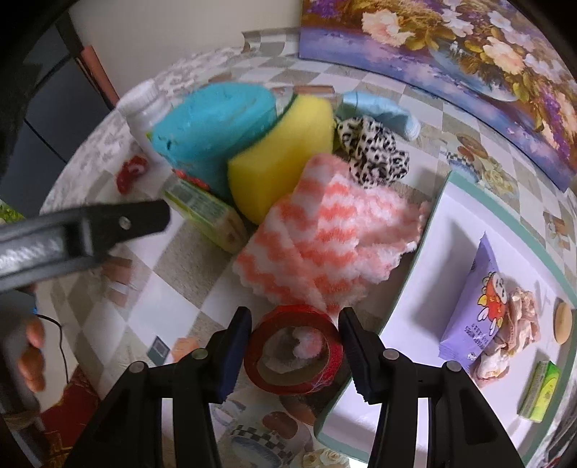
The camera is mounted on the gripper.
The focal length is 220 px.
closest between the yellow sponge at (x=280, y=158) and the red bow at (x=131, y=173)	the yellow sponge
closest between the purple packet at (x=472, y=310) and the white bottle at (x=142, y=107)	the purple packet
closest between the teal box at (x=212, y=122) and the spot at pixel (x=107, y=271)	the teal box at (x=212, y=122)
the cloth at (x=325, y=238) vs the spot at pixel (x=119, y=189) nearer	the cloth at (x=325, y=238)
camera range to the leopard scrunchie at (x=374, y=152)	125 millimetres
